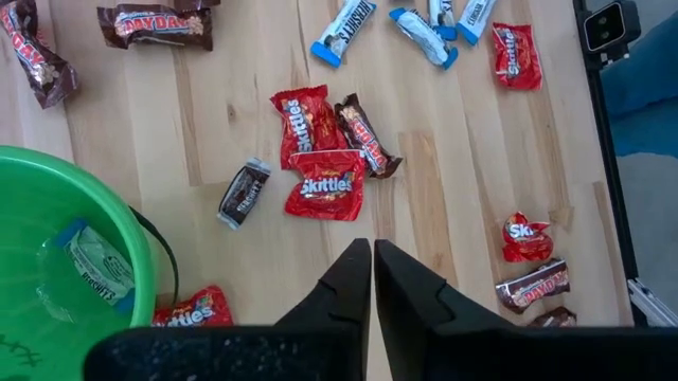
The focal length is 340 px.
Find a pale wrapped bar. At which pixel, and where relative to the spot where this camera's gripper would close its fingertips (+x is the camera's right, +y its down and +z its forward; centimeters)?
[94,268], offset (-21.7, 4.3, 17.5)

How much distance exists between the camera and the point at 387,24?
386mm

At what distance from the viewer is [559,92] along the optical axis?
1.408ft

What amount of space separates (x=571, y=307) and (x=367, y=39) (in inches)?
15.63

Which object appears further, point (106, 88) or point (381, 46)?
point (381, 46)

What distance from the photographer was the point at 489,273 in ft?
1.277

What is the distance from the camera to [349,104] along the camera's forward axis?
347mm

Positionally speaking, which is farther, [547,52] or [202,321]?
[547,52]

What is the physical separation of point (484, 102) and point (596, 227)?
0.702ft

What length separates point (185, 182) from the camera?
327mm

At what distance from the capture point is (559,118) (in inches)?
16.78

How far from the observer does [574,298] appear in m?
0.411

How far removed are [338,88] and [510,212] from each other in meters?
0.244

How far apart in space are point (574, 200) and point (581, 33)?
0.711 feet

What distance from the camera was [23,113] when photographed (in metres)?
0.303

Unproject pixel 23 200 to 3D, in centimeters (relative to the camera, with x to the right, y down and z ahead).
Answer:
(-23.2, 0.5, 24.8)

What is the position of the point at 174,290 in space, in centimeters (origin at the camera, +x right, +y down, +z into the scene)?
(-15.6, 9.0, 31.7)

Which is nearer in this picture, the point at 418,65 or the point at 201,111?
the point at 201,111

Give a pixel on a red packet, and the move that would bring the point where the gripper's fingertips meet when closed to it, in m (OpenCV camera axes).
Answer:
[191,310], offset (-0.148, 0.087, 0.202)
